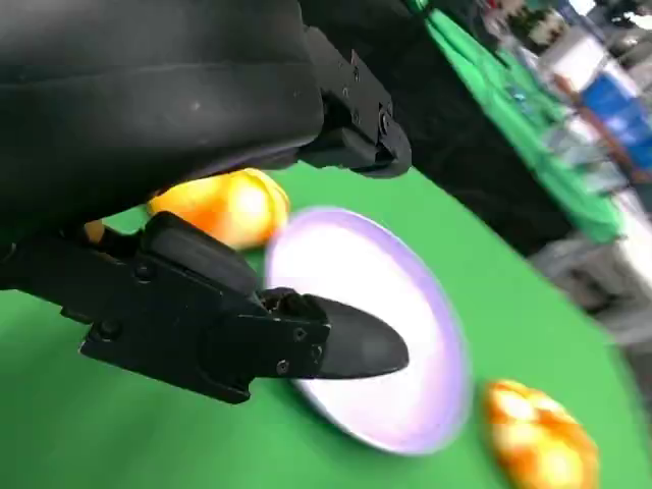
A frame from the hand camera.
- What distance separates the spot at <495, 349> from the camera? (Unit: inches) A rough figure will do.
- I'd say 17 inches.
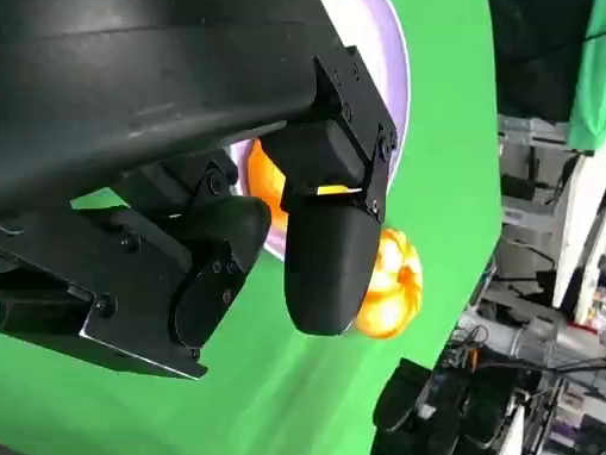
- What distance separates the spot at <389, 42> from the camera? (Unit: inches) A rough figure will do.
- I'd say 14 inches.
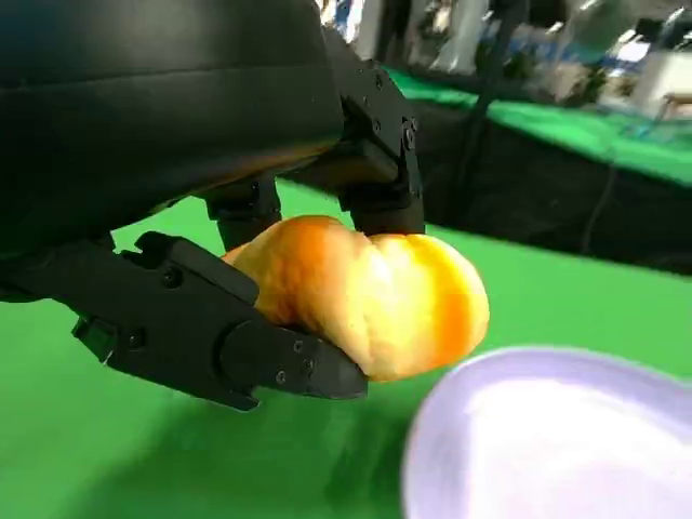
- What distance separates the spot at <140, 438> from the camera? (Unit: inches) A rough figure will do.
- I'd say 7 inches.
